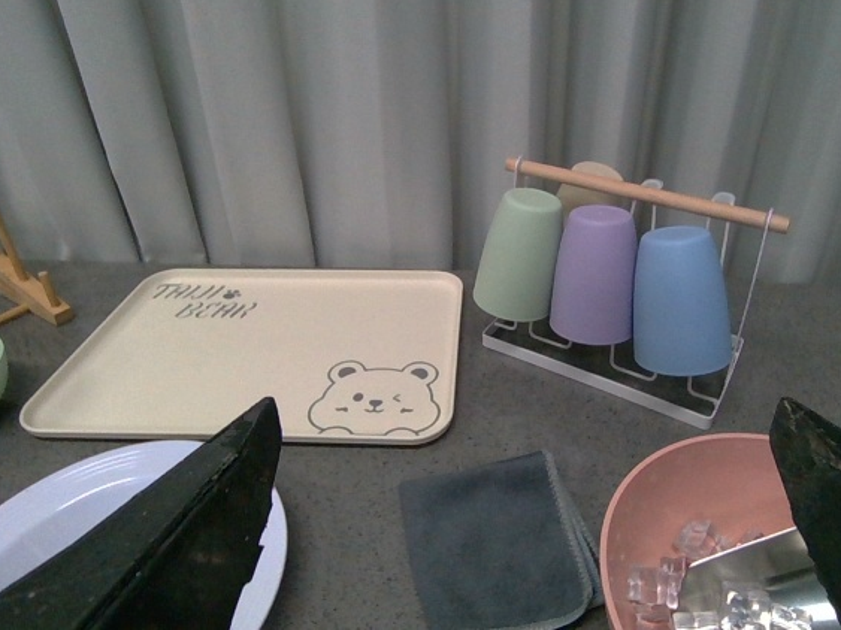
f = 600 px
1. Is the plate @ (27,529) higher or lower than the gripper's aim point in the wrist camera, and by what distance (cm)?
Down: 27.6 centimeters
2. Tell me whether the jaws would still fall short of the plate @ (27,529) once pushed 9 centimeters along their axis.
Yes
3. The plate @ (27,529), left of the hand or right of it?
Left
